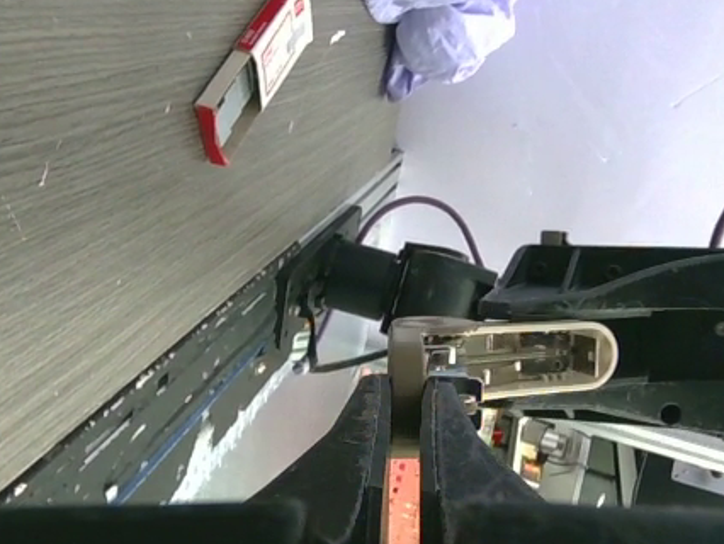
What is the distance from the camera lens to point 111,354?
0.305 m

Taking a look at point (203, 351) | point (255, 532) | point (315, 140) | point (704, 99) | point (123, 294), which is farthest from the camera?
point (704, 99)

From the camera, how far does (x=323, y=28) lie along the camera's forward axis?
1.524 feet

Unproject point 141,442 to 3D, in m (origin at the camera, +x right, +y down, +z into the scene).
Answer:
(-0.116, 0.091, 0.356)

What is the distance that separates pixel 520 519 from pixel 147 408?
0.348 m

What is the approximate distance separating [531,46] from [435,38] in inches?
8.68

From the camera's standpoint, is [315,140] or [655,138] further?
[655,138]

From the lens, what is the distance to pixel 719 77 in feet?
2.367

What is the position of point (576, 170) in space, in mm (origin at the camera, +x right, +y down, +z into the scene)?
(263, -123, 806)

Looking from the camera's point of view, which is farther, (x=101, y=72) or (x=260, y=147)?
(x=260, y=147)

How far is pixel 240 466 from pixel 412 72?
395 millimetres

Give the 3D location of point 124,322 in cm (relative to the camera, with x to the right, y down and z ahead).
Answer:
(-10.7, 2.3, 31.0)

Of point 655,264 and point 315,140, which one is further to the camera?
point 315,140

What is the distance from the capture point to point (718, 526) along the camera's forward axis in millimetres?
32

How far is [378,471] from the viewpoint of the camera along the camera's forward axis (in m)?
0.088

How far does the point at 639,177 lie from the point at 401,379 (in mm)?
742

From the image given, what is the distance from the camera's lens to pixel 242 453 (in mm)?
523

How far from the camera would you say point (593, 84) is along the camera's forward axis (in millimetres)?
763

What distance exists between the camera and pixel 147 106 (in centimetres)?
28.3

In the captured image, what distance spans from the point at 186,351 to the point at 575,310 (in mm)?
239

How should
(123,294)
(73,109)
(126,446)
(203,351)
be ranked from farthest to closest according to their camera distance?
(203,351) > (126,446) > (123,294) > (73,109)

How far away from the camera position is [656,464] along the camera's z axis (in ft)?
3.339

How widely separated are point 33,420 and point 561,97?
2.237 ft
